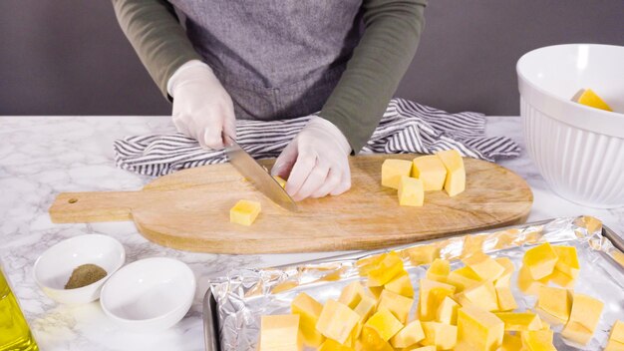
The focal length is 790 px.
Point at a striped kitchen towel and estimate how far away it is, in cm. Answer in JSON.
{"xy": [278, 135], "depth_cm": 117.5}
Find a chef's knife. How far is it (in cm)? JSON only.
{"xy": [257, 175], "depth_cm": 103.5}
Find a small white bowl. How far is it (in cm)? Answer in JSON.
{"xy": [149, 294], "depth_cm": 86.3}
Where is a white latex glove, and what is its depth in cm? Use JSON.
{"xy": [201, 105], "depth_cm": 108.8}
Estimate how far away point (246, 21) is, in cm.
116.1
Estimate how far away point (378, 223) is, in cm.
99.2
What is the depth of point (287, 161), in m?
1.078
